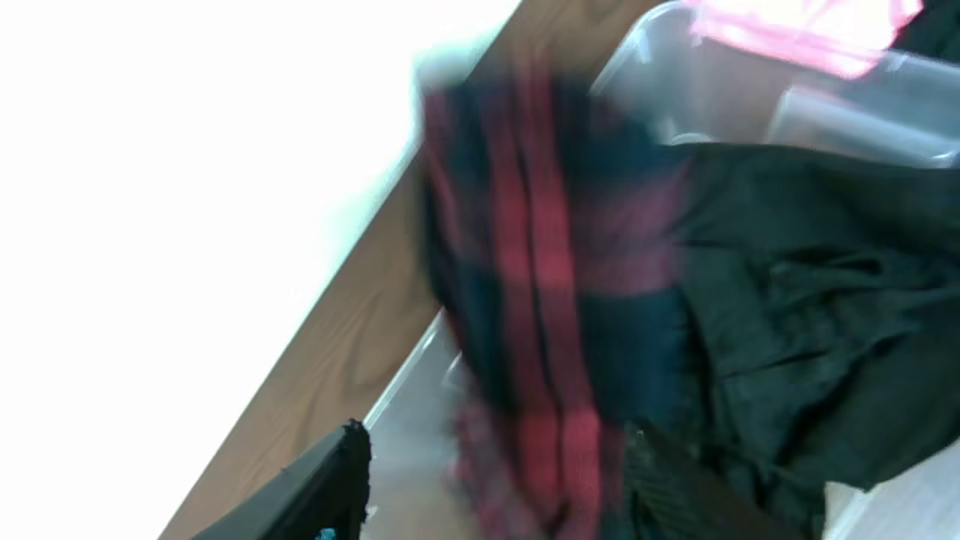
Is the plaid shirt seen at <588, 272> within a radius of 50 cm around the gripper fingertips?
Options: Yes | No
Yes
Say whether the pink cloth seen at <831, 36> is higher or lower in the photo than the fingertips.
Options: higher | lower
higher
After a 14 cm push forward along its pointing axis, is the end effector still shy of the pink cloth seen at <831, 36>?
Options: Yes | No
Yes
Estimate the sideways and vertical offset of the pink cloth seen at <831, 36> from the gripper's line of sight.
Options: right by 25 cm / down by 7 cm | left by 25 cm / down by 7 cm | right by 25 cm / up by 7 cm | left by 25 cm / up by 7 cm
right by 25 cm / up by 7 cm
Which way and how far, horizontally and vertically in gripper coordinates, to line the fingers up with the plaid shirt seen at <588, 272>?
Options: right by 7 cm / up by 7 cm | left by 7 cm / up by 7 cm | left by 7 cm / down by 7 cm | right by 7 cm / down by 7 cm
right by 7 cm / down by 7 cm
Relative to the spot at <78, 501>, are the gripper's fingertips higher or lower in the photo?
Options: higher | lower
higher
